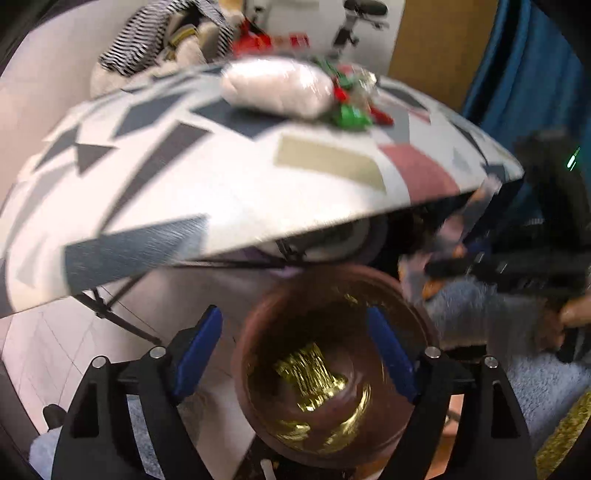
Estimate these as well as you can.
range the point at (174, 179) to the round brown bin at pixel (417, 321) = 31.8 cm
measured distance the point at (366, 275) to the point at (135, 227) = 26.7 cm
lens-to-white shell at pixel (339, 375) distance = not in the image
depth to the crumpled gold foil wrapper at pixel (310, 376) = 39.7 cm
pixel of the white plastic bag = (277, 88)
